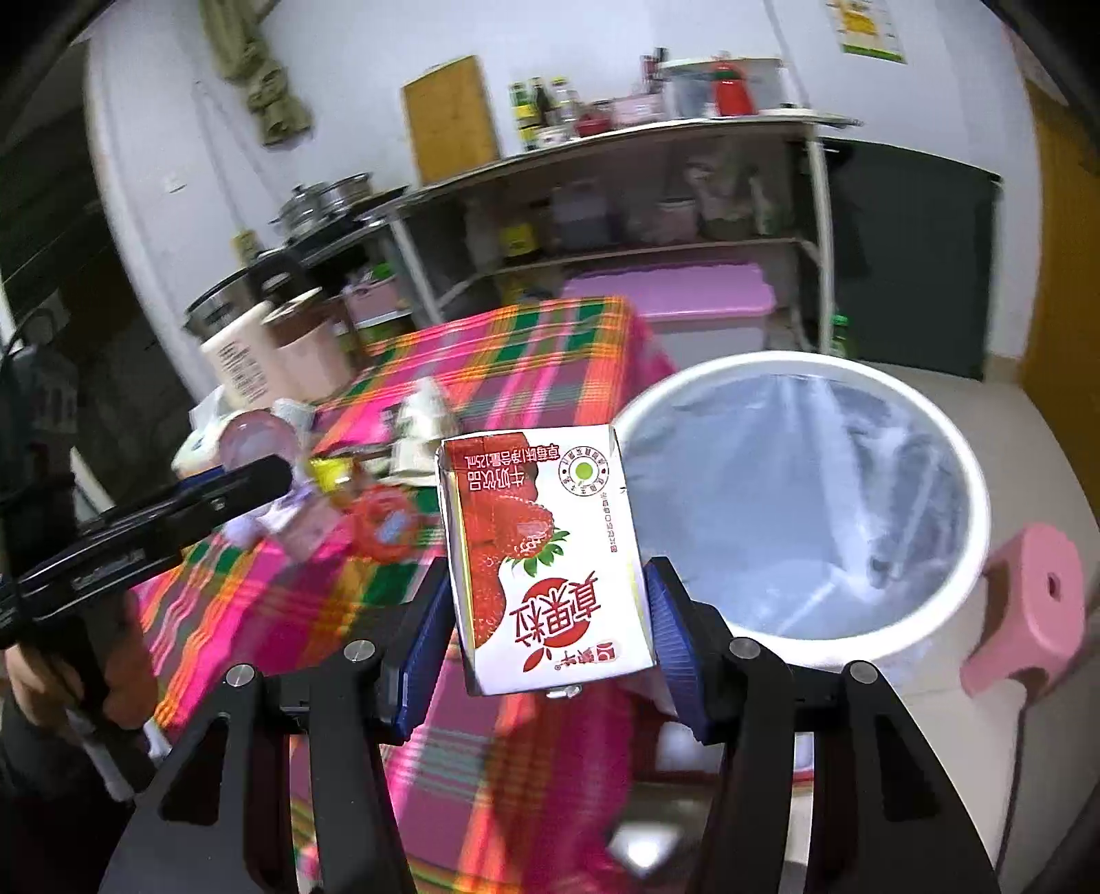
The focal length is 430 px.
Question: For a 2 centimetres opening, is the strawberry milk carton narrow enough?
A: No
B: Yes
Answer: A

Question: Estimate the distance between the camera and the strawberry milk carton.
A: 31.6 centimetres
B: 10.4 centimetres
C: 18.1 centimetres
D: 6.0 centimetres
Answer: B

